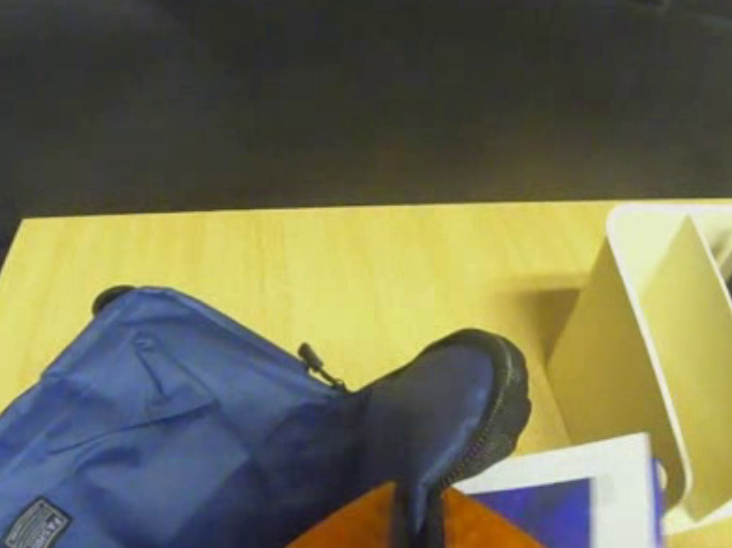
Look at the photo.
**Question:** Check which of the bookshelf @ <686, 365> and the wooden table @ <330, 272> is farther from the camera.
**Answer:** The wooden table lies farther out.

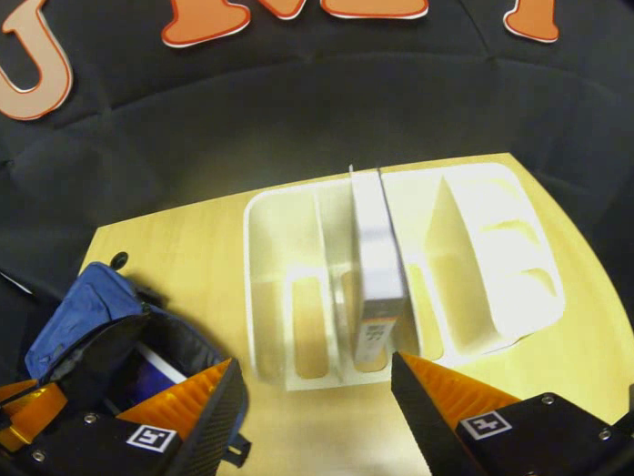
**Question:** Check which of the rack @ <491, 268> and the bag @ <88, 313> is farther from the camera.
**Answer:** The bag lies farther out.

